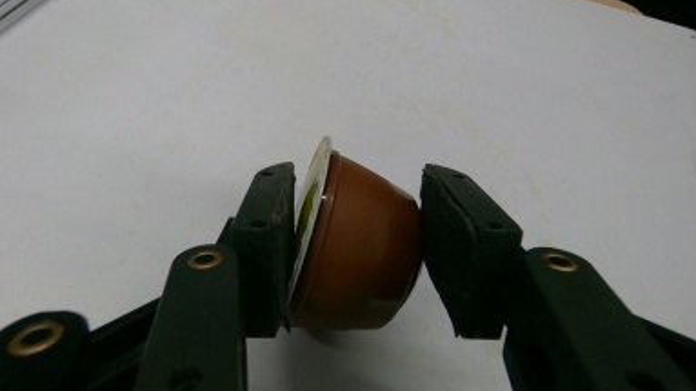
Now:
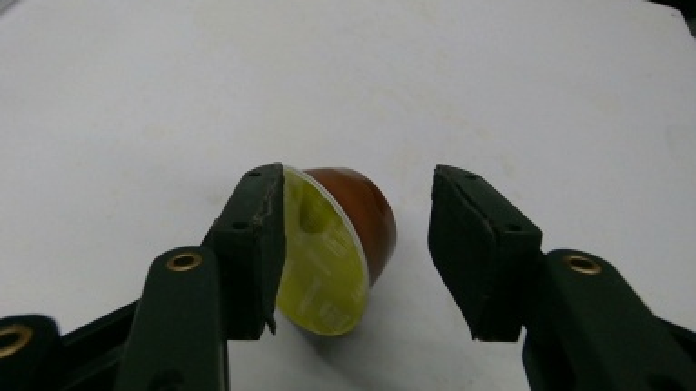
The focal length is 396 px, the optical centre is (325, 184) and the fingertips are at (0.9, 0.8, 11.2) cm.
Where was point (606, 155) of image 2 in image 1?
[629, 177]
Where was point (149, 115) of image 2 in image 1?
[171, 126]
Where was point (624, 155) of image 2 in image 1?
[647, 177]
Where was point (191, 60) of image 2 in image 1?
[213, 71]
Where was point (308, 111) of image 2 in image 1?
[330, 126]
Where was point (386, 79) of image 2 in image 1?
[409, 95]
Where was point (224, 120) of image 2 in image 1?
[246, 133]
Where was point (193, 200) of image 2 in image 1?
[213, 213]
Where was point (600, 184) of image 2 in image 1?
[625, 206]
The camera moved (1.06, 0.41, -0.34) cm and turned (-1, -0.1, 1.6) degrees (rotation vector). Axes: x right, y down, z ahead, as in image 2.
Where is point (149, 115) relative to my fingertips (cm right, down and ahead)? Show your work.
Same point in image 1: (171, 126)
Lens distortion: small
With the camera's turn undone = (171, 126) rotated by (1, 0.1, -1.6) degrees = (170, 123)
Parallax in x = 170 - 149 = 21 px
Pixels from centre = 170 - 325 = -155 px
Depth = (focal length * move right - pixels from centre * move ahead) / parallax = (396 * 1.06 - (-155) * (-0.34)) / 21 = (419.76 - 52.7) / 21 = 367.06 / 21 = 17.5 cm
Right of the camera = (x - centre x) * depth / focal length = (149 - 325) * 17.5 / 396 = -7.8 cm
Down from the camera = (y - centre y) * depth / focal length = (115 - 184) * 17.5 / 396 = -3.0 cm
From the fingertips = (right, down, depth) - fingertips = (-7.8, -3.0, 17.5) - (0.9, 0.8, 11.2) = (-8.7, -3.8, 6.3) cm
Between the fingers? no
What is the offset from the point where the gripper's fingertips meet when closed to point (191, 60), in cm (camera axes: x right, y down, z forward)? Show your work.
Same point in image 1: (213, 71)
Lens distortion: small
With the camera's turn undone = (213, 71) rotated by (1, 0.1, -1.6) degrees = (210, 67)
Parallax in x = 210 - 191 = 19 px
Pixels from centre = 210 - 325 = -115 px
Depth = (focal length * move right - pixels from centre * move ahead) / parallax = (396 * 1.06 - (-115) * (-0.34)) / 19 = (419.76 - 39.1) / 19 = 380.66 / 19 = 20.0 cm
Right of the camera = (x - centre x) * depth / focal length = (191 - 325) * 20.0 / 396 = -6.8 cm
Down from the camera = (y - centre y) * depth / focal length = (60 - 184) * 20.0 / 396 = -6.3 cm
From the fingertips = (right, down, depth) - fingertips = (-6.8, -6.3, 20.0) - (0.9, 0.8, 11.2) = (-7.7, -7.1, 8.8) cm
Between the fingers? no
